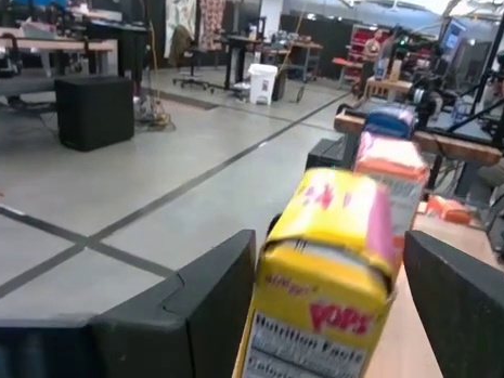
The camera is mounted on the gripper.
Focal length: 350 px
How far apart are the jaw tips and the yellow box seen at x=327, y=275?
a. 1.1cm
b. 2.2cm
b

